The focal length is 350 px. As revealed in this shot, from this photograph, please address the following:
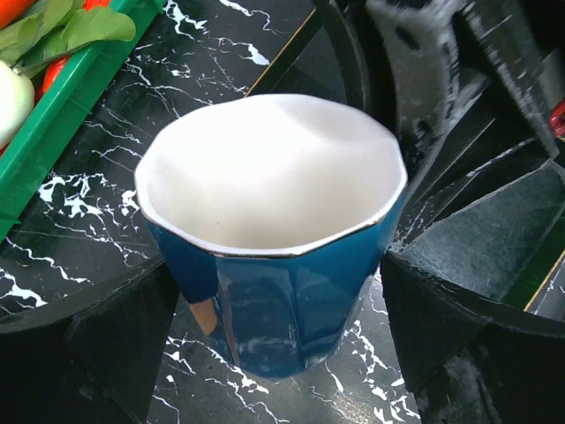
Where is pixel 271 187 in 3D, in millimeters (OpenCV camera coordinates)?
(-5, -11, 137)

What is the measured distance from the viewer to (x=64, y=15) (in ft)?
0.917

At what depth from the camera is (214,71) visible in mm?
347

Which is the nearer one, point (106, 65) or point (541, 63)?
point (541, 63)

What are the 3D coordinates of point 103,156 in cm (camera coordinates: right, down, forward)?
(-17.9, -5.8, 34.0)

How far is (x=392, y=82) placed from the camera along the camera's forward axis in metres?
0.124

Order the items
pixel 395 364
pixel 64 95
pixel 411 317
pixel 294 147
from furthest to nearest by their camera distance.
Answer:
pixel 395 364
pixel 64 95
pixel 294 147
pixel 411 317

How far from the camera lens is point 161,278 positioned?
12.5cm

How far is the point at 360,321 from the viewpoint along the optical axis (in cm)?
31.9

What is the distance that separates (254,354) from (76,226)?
0.918 ft

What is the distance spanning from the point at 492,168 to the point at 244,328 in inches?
4.42

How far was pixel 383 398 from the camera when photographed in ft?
1.023

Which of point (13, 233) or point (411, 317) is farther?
point (13, 233)

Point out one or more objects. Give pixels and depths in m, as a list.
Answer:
- blue cup [273, 266]: 0.085 m

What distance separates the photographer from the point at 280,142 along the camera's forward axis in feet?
0.453

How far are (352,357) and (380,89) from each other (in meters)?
0.262

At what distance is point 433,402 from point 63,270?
34.6 centimetres

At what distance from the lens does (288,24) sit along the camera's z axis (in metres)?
0.351
